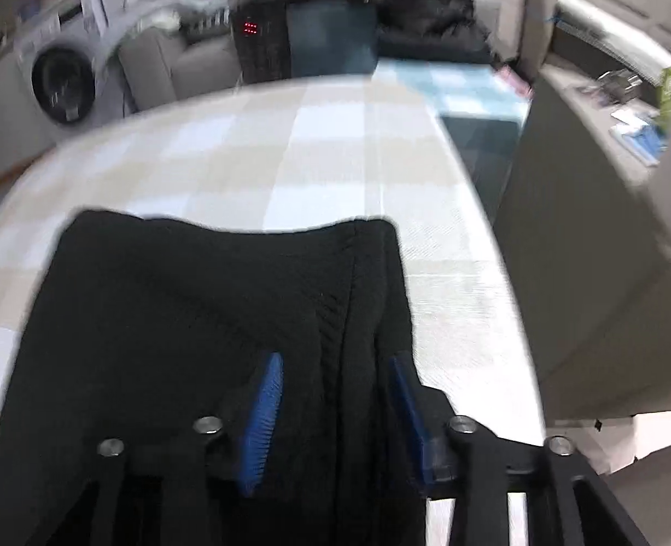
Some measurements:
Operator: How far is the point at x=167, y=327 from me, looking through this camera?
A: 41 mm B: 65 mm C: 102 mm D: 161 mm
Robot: D
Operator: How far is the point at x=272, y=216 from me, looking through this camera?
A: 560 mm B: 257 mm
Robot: B
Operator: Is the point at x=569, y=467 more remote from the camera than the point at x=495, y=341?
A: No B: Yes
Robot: A
